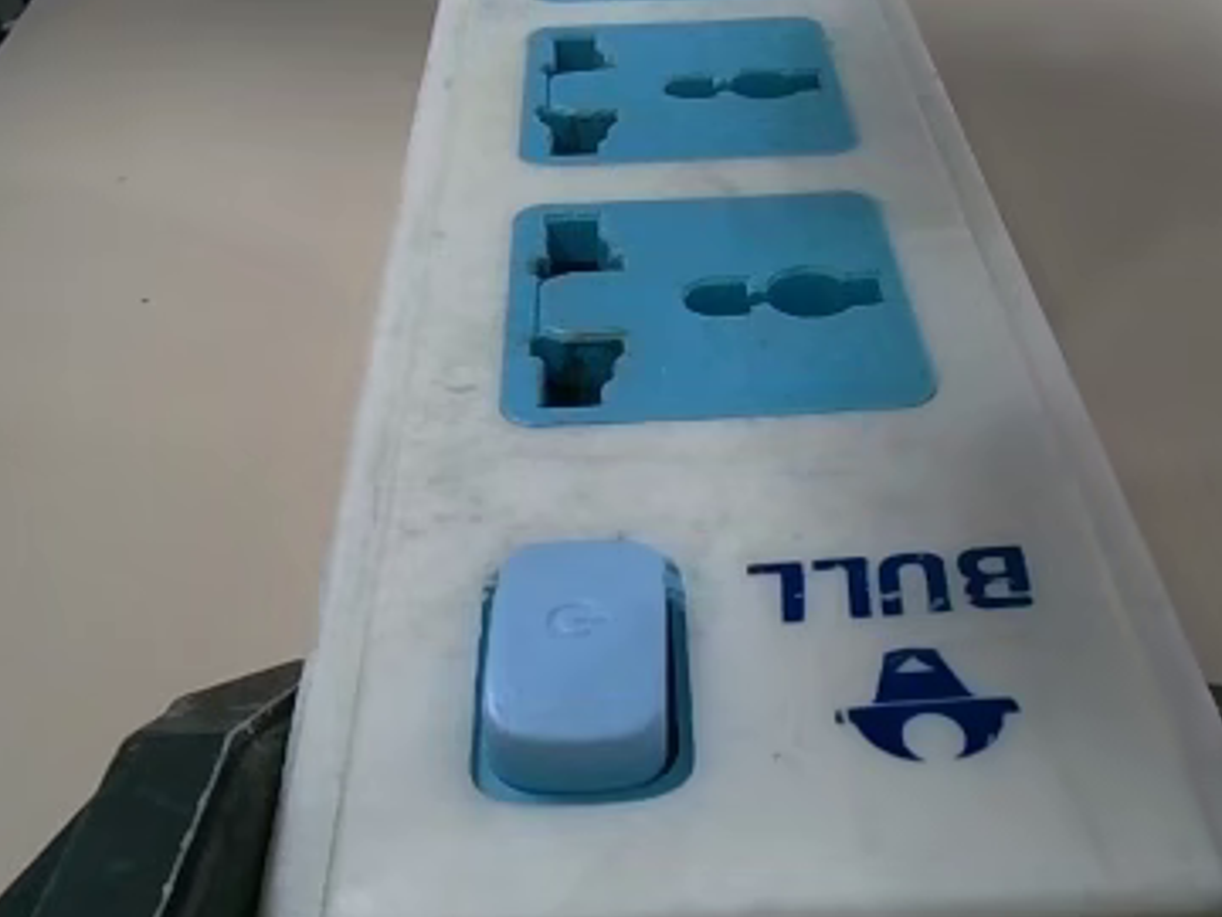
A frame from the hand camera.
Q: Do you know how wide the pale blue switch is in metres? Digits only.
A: 0.010
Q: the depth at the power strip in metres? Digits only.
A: 0.072
